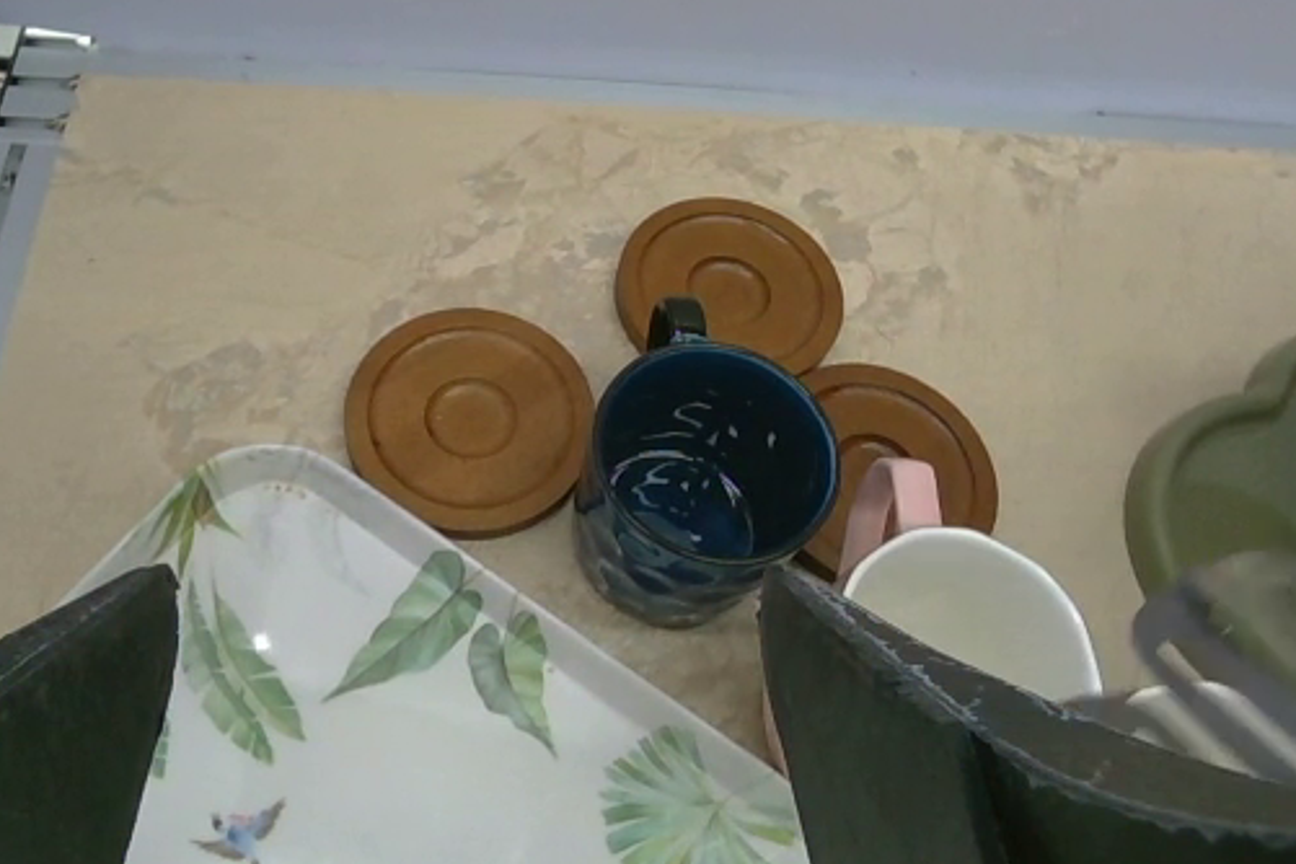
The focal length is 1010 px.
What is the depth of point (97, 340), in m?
0.454
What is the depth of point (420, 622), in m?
0.400
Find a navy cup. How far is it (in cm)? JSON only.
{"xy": [707, 482], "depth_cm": 41.8}
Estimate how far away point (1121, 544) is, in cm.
44.8
